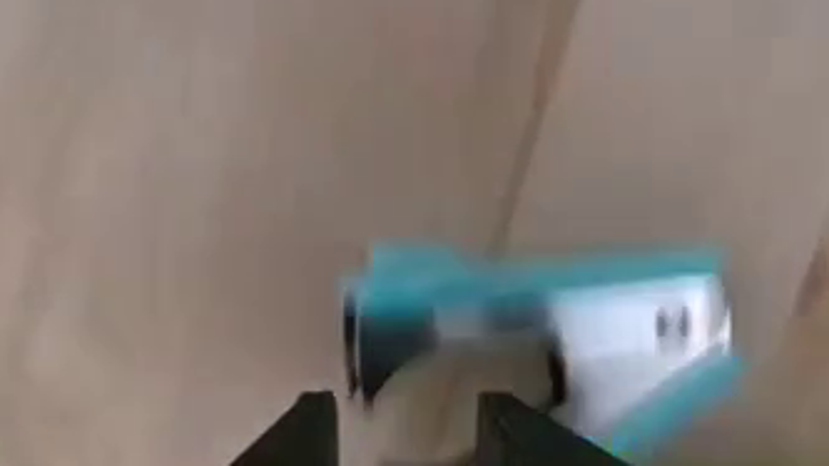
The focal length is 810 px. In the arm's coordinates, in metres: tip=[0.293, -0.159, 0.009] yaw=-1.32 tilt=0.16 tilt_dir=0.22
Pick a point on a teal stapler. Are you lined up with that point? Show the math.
Teal stapler: at (548, 347)
Going straight down, the gripper lands at: (406, 404)
Offset right in the image: about 0.021 m
Offset up in the image: about 0.010 m
Image right, in the arm's axes = (cos(yaw), sin(yaw)) = (cos(-1.32), sin(-1.32)) = (0.248, -0.969)
Image up, in the arm's axes = (-sin(yaw), cos(yaw)) = (0.969, 0.248)
Move = offset right * image right + offset up * image up = 0.021 * (0.248, -0.969) + 0.010 * (0.969, 0.248) = (0.015, -0.018) m
Target = tip + move = (0.293, -0.159) + (0.015, -0.018) = (0.308, -0.177) m
Distance to move = sqrt(0.015^2 + (-0.018)^2) = 0.023 m
Lined up (within 0.02 m)? 0.023 >= 0.02, so no
